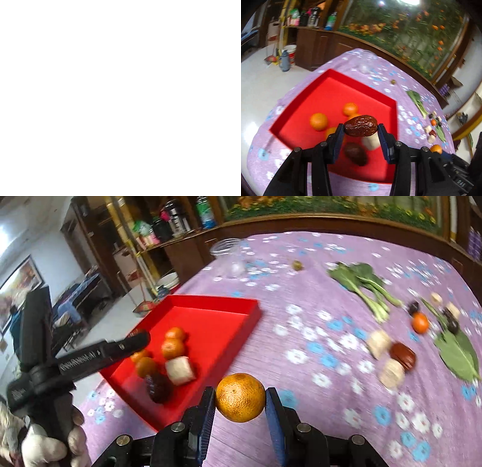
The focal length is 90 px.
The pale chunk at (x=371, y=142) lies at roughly 15.8 centimetres from the camera.
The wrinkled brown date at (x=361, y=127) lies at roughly 11.1 centimetres from the camera.
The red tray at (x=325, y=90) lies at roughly 23.7 centimetres from the camera.
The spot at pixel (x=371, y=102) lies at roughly 27.9 centimetres from the camera.
